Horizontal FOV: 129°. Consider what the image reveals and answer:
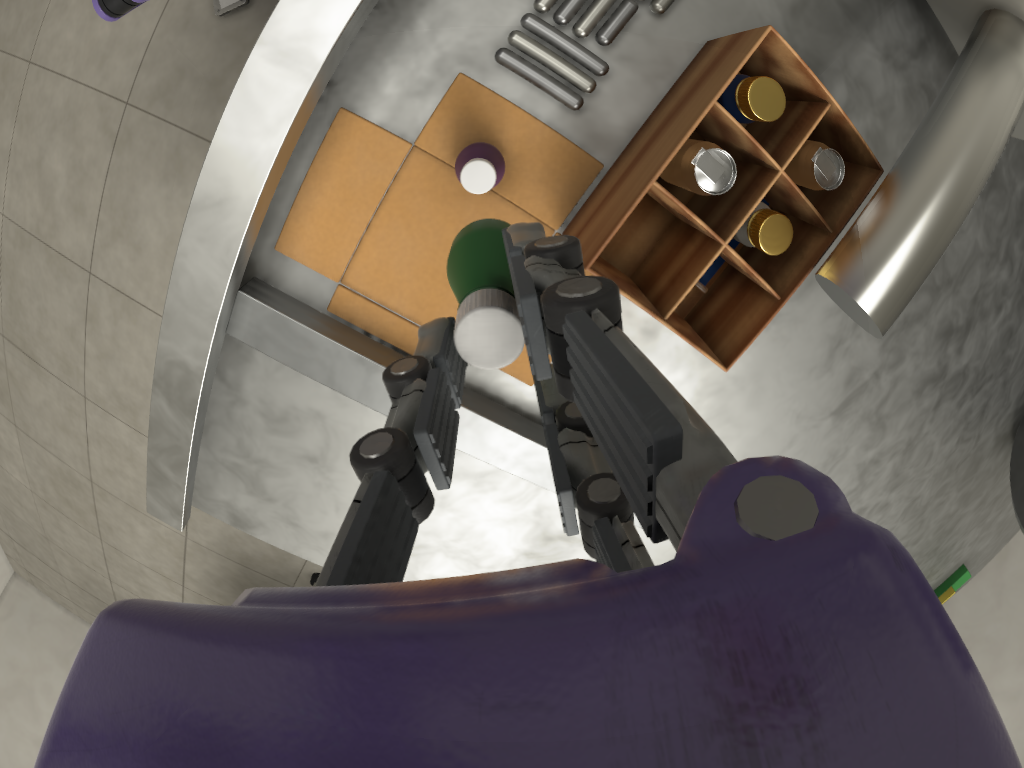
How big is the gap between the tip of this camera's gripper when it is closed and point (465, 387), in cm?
30.5

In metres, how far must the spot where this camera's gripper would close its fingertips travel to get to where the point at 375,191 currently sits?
0.27

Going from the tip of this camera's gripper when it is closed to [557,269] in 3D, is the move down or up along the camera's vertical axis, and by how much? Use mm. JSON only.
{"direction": "up", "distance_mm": 18}

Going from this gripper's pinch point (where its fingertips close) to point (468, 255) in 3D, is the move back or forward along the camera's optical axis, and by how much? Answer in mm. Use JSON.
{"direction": "forward", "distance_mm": 26}

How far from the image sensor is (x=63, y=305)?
43.00 inches

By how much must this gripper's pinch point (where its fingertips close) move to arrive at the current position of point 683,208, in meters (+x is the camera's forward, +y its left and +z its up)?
(0.126, -0.120, 0.109)

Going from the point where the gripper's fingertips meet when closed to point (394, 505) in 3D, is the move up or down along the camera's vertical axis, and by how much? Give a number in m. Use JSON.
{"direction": "down", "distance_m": 0.034}

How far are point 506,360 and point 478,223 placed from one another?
8.7 cm

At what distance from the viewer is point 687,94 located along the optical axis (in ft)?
0.88

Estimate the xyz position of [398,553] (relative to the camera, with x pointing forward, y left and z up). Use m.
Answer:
(0.090, 0.024, -0.036)

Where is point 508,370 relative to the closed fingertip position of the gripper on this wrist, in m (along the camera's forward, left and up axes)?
(0.292, -0.003, 0.005)

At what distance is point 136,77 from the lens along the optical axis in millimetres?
765

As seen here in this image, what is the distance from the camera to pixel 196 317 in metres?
0.33

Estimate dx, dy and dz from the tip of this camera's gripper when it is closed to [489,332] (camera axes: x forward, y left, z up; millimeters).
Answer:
(-11, 0, 8)

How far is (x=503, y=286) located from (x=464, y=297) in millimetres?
15

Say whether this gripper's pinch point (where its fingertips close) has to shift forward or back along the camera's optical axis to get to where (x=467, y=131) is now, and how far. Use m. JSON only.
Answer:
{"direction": "forward", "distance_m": 0.173}

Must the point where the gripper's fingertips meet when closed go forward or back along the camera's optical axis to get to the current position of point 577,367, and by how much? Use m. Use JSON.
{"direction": "back", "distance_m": 0.072}

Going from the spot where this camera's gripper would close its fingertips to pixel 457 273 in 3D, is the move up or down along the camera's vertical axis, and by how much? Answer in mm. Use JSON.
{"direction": "up", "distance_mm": 35}

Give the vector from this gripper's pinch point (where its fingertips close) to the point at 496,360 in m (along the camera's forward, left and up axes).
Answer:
(-0.006, -0.002, 0.000)
